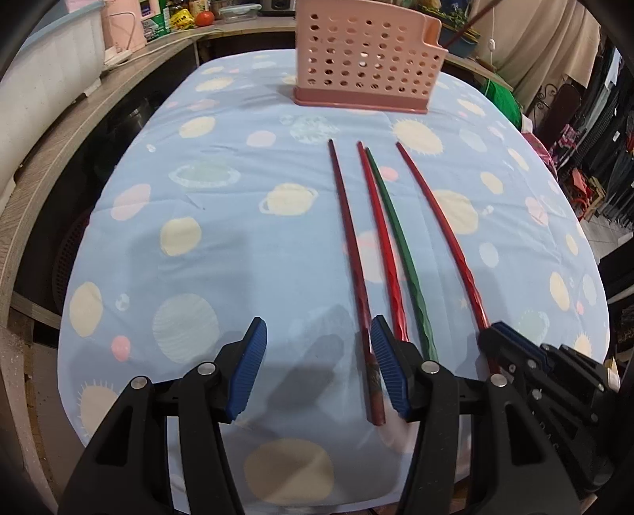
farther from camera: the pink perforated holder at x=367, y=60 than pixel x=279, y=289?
Yes
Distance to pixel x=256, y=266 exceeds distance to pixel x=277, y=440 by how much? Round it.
5 cm
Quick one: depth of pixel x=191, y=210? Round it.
18 cm
